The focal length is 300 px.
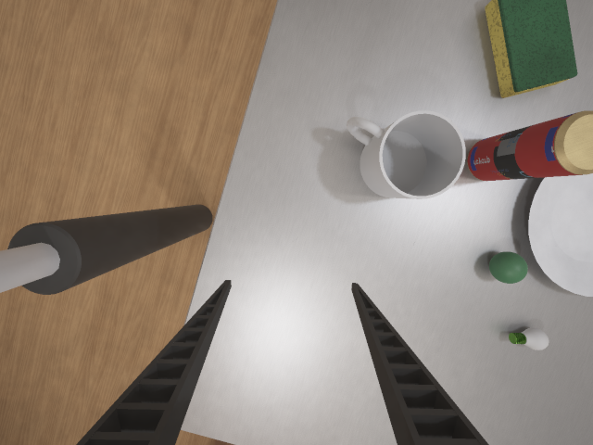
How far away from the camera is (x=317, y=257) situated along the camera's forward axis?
1.279 feet

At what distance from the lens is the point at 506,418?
41.6cm

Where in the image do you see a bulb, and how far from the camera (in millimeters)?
[530, 338], 383 millimeters

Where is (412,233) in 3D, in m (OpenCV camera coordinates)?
(0.151, 0.014, 0.389)

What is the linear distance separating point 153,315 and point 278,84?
92.7cm

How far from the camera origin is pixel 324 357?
0.403 m

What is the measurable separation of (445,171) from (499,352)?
27.1cm

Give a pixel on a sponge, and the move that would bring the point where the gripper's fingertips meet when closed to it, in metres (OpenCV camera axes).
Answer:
(530, 44), offset (0.269, -0.240, 0.165)

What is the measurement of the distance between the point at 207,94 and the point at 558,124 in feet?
2.997

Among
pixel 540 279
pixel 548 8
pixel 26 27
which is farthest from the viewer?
pixel 26 27

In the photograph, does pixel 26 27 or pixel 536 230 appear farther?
pixel 26 27

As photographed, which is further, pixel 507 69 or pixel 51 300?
pixel 51 300

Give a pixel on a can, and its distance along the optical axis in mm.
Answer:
(536, 150), 270 mm

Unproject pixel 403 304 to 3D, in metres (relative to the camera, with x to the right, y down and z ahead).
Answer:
(0.142, 0.109, 0.398)

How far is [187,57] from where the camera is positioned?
933 millimetres

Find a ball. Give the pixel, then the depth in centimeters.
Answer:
(508, 267), 35.9 centimeters

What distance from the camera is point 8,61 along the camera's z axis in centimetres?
92.6

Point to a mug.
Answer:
(410, 155)

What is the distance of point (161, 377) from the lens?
11.2 cm

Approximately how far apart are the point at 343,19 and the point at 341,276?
12.54 inches

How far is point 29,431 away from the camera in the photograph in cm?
104.3

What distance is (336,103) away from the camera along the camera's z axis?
37.2 cm
